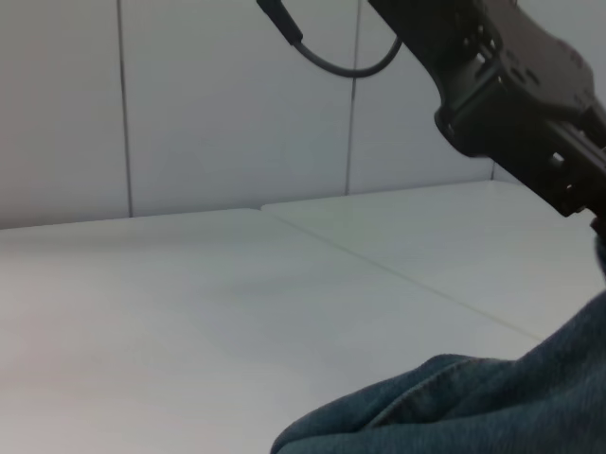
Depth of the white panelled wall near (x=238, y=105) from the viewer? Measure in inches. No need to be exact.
Its depth is about 35 inches.
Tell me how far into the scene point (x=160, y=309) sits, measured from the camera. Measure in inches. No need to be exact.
Somewhere near 21 inches.
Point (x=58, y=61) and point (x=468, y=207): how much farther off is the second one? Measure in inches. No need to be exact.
It's 11 inches deeper.
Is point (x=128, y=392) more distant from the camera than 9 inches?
Yes
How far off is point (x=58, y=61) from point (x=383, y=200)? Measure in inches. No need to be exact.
About 22 inches.
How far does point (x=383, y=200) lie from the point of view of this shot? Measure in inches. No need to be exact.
Roughly 41 inches.
